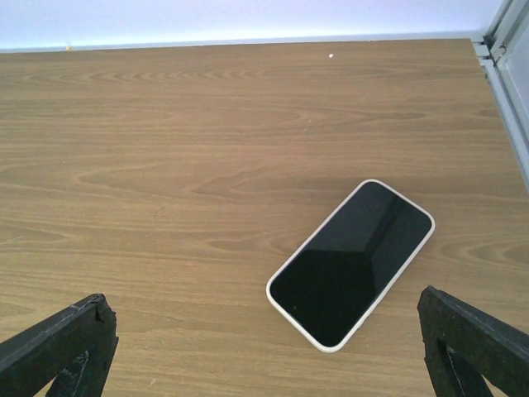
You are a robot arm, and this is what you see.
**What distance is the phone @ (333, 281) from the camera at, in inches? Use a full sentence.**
Seen from the camera, the phone @ (333, 281) lies at a depth of 10.4in.

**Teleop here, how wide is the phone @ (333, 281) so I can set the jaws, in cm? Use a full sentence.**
From the image, the width of the phone @ (333, 281) is estimated at 7.5cm.

